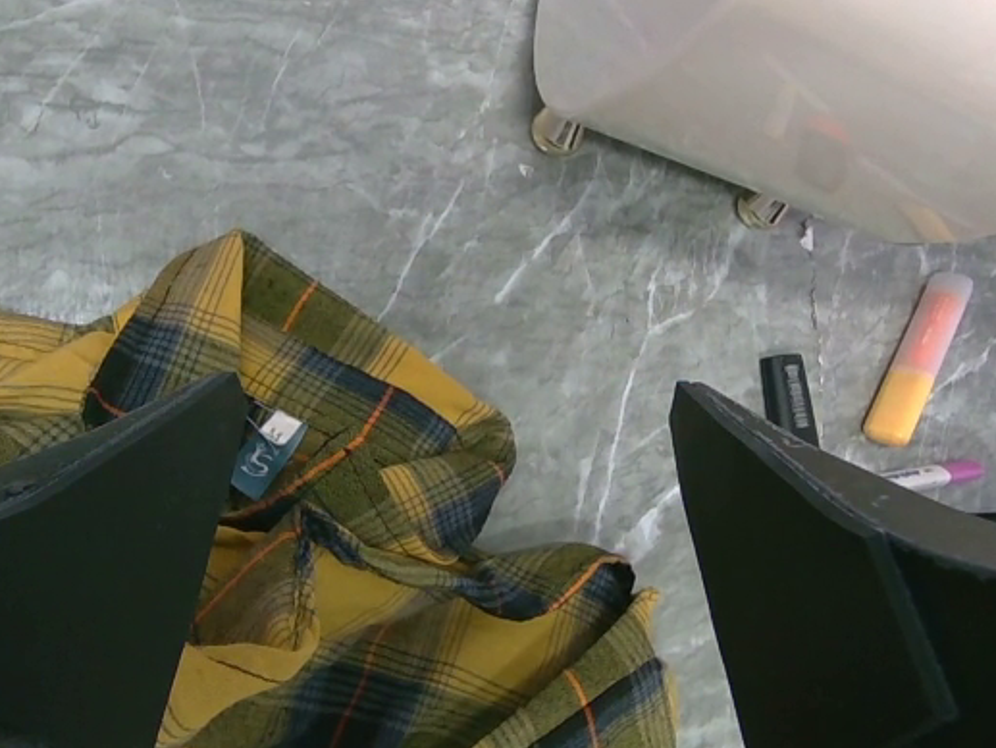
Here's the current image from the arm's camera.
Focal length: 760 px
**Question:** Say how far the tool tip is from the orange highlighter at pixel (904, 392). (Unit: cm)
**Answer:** 35.7 cm from the fingertips.

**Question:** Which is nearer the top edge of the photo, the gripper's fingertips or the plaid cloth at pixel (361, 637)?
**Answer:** The gripper's fingertips are nearer the top of the photo than the plaid cloth at pixel (361, 637).

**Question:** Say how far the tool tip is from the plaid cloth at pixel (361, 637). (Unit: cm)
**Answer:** 16.8 cm from the fingertips.

